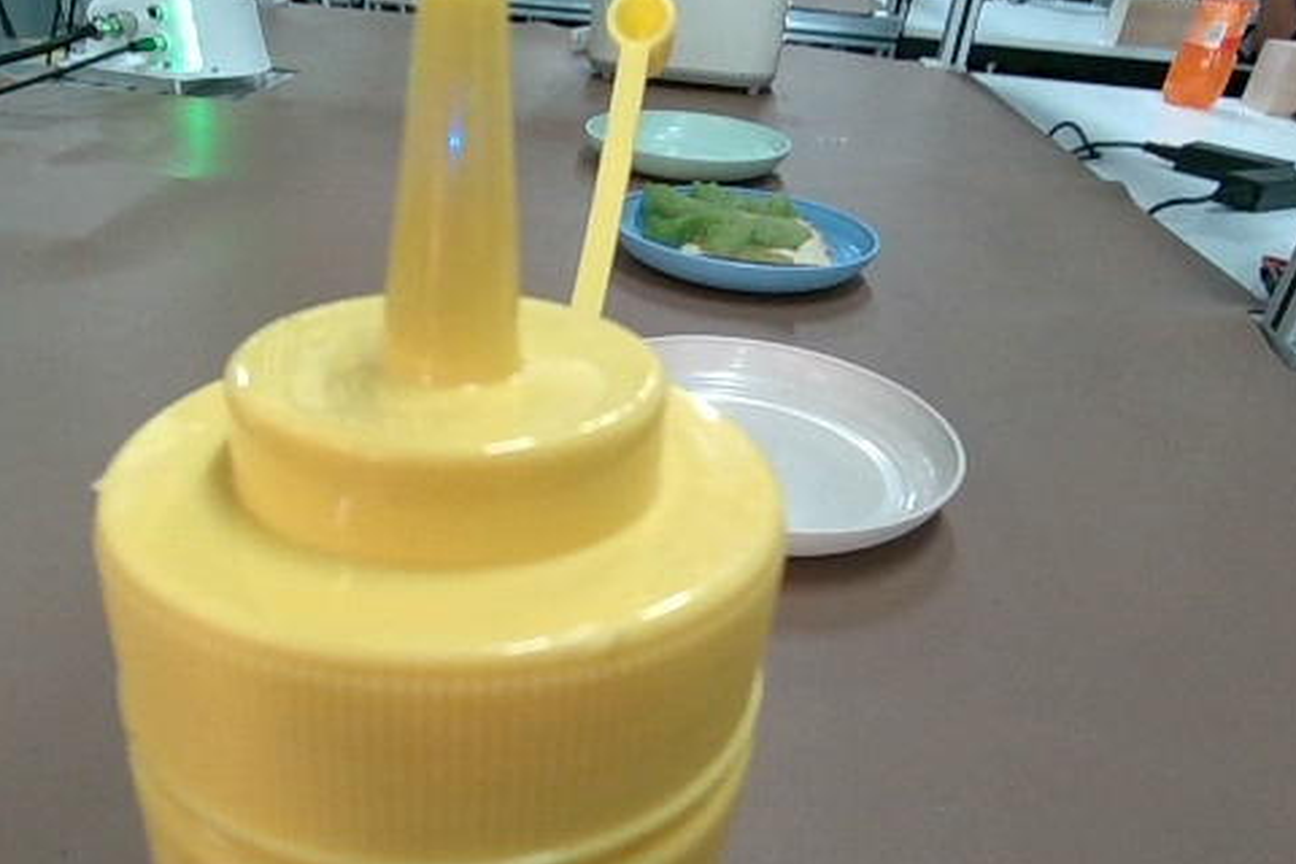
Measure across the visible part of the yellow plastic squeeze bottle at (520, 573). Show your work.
True span: about 4.7 cm
Edges: (103, 573), (776, 573)
Apparent span = 776 - 103 = 673 px
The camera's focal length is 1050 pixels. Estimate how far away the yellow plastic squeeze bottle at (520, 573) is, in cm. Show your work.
Distance = focal length * true span / apparent span = 1050 * 4.7 / 673 = 7.3 cm
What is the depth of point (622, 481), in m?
0.073
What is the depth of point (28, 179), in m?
0.826
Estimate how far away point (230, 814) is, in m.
0.072
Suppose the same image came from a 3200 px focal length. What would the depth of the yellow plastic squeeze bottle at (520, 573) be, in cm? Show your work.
Distance = focal length * true span / apparent span = 3200 * 4.7 / 673 = 22.3 cm
